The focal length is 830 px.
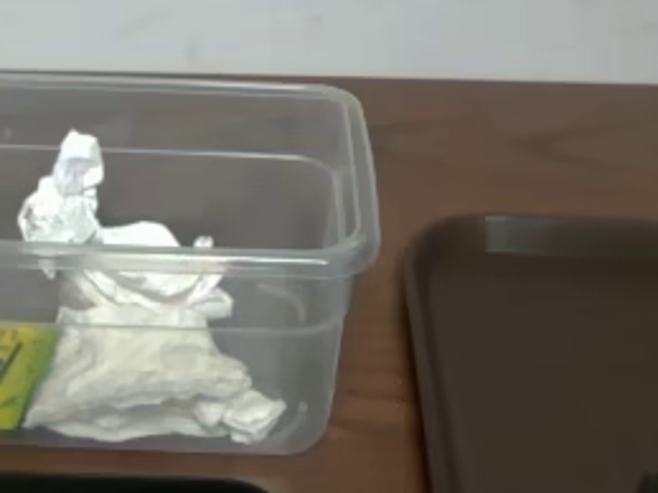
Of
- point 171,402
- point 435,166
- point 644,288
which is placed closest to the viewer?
point 171,402

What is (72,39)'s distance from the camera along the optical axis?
0.588m

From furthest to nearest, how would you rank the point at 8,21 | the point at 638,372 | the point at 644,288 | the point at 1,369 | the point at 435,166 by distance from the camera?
1. the point at 8,21
2. the point at 435,166
3. the point at 644,288
4. the point at 638,372
5. the point at 1,369

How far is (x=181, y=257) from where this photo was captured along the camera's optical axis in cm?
25.2

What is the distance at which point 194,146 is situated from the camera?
36.2 centimetres

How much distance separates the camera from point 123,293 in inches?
10.17

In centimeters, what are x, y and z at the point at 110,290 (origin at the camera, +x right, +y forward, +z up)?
(-7.0, 25.7, -1.4)

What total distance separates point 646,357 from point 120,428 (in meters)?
0.227

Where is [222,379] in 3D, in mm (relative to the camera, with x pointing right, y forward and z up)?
(-38, 289, -47)

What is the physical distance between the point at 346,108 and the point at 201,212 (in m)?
0.090

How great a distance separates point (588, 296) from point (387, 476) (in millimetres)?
153

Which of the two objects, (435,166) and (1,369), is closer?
(1,369)

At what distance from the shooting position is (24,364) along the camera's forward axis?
0.905 feet

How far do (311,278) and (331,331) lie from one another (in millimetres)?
29

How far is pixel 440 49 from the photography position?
24.06 inches

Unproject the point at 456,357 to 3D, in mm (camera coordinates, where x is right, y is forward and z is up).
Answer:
(53, 365, -47)

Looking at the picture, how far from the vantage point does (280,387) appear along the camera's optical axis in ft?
0.970

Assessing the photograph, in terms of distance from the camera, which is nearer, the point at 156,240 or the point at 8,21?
the point at 156,240

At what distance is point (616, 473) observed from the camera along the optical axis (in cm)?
31.8

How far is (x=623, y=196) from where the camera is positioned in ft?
1.633

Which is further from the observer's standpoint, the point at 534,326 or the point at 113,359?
the point at 534,326

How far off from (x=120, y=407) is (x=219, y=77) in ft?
1.206

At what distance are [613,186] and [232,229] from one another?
24.5 centimetres
